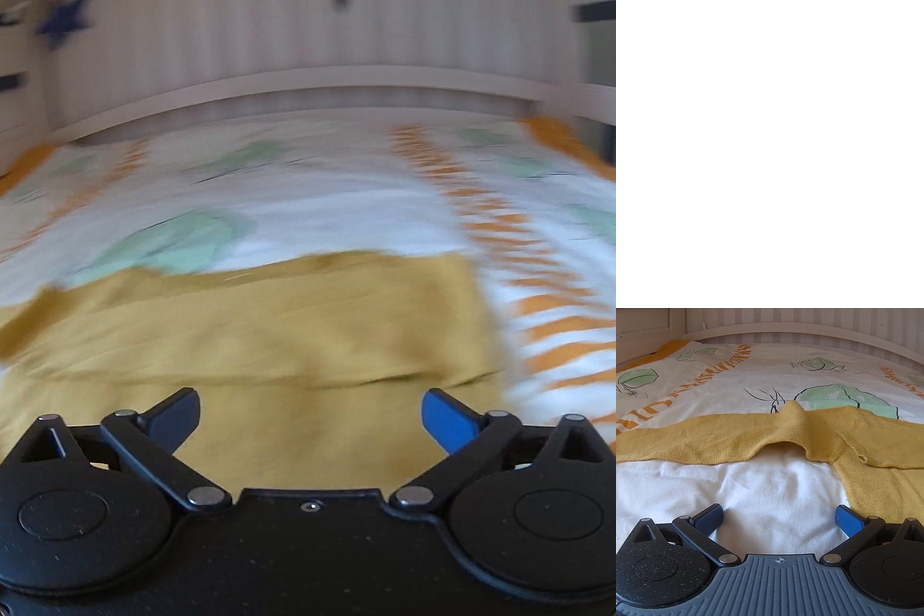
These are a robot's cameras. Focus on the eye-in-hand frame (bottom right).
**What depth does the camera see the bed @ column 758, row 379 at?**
18.0 in.

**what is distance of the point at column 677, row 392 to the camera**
15.5 in.

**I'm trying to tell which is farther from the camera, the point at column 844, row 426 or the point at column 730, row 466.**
The point at column 844, row 426.

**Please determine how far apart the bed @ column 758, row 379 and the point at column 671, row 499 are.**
16.6 in.

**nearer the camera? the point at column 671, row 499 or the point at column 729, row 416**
The point at column 671, row 499.

